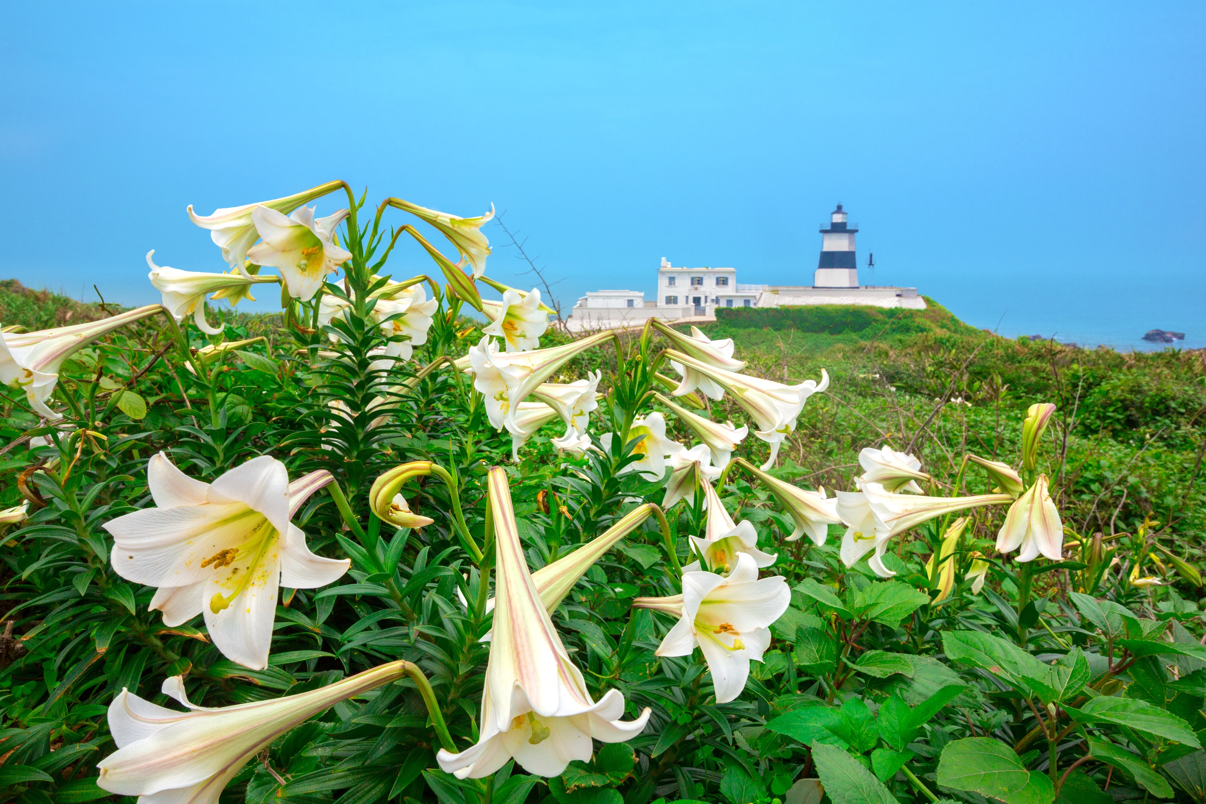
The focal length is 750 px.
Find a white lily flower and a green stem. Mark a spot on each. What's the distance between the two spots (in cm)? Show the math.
White lily flower: pixel (531, 676), depth ≈ 34.7 cm
Green stem: pixel (431, 704), depth ≈ 36.7 cm
Offset in the image plane ≈ 5.5 cm
Depth offset = 36.7 − 34.7 = 2.0 cm
Straight-line distance = √(offset in the image plane² + depth offset²) = √(5.5² + 2.0²) = 5.9 cm
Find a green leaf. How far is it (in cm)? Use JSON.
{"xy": [1136, 717], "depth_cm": 45.2}
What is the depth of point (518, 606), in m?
0.376
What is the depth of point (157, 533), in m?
0.392
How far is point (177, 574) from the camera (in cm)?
40.6
